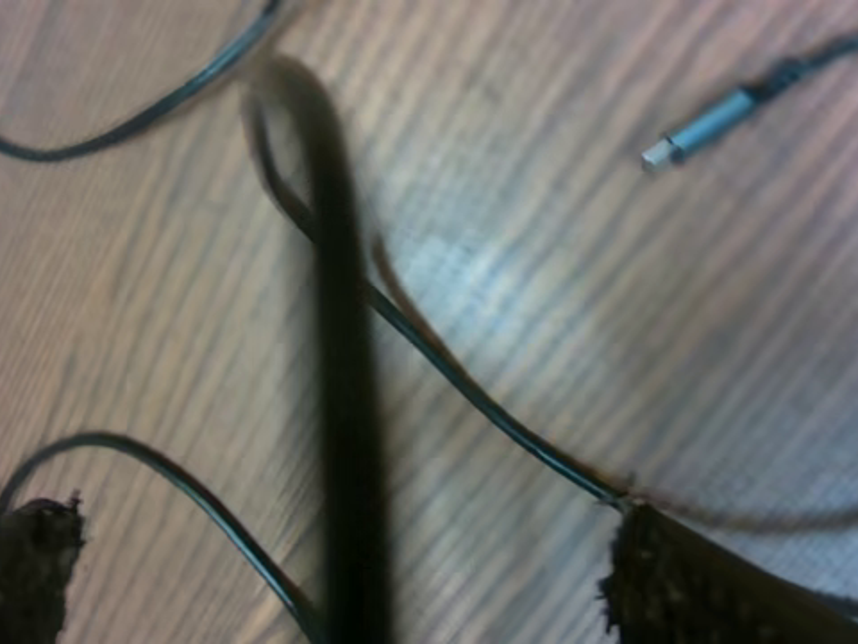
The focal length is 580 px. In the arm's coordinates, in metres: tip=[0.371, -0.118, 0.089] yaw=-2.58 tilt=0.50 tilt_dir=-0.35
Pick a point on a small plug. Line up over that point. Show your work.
Small plug: at (731, 110)
Spot straight below the gripper: (448, 414)
Offset right in the picture ≈ 0.078 m
Offset up in the picture ≈ 0.090 m
Picture right, in the arm's axes = (cos(yaw), sin(yaw)) = (cos(-2.58), sin(-2.58)) = (-0.846, -0.533)
Picture up, in the arm's axes = (-sin(yaw), cos(yaw)) = (0.533, -0.846)
Move = offset right * picture right + offset up * picture up = 0.078 * (-0.846, -0.533) + 0.090 * (0.533, -0.846) = (-0.018, -0.118) m
New position = tip + move = (0.371, -0.118) + (-0.018, -0.118) = (0.353, -0.236) m
Length of the move = sqrt((-0.018)^2 + (-0.118)^2) = 0.119 m
Lined up before moving (within 0.02 m)? 0.119 >= 0.02, so no
